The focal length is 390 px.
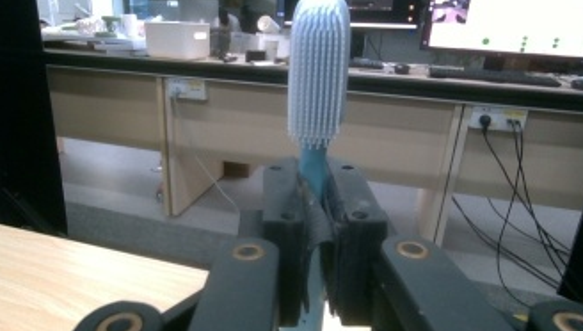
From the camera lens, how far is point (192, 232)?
1706 millimetres

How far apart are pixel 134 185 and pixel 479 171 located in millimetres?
1692

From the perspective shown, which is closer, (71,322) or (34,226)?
(71,322)

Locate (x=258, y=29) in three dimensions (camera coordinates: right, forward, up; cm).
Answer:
(-16.1, 186.6, 66.1)

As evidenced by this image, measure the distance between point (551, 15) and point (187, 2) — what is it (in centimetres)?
404.0

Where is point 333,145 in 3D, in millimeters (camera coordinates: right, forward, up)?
(161, 1523, 80)

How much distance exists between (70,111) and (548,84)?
6.112 ft

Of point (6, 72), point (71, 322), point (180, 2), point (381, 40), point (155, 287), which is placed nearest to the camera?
point (71, 322)

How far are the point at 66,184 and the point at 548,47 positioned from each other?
2.348 meters

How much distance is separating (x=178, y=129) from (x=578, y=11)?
158.5 cm

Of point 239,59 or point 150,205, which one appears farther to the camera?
point 150,205

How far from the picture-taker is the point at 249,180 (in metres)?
2.251

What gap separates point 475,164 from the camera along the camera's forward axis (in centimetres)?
141.2

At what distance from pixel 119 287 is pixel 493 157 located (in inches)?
52.13

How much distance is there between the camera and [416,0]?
158.6 cm

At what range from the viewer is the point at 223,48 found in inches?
64.38

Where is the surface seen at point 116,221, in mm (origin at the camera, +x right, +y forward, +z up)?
(-822, 1773, -263)

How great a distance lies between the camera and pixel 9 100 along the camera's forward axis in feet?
3.975

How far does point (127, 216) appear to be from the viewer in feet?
5.804

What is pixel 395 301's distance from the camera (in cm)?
6.5

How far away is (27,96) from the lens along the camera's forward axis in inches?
47.16

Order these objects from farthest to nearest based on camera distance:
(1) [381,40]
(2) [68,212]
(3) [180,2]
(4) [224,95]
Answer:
1. (3) [180,2]
2. (1) [381,40]
3. (2) [68,212]
4. (4) [224,95]

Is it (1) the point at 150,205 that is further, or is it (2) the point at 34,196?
(1) the point at 150,205
